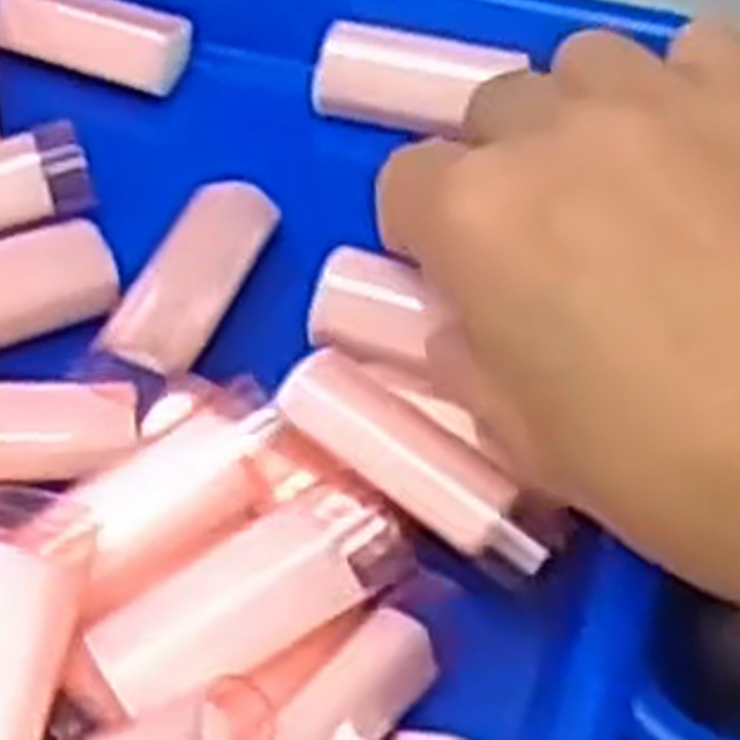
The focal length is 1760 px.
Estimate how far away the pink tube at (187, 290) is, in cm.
38.8
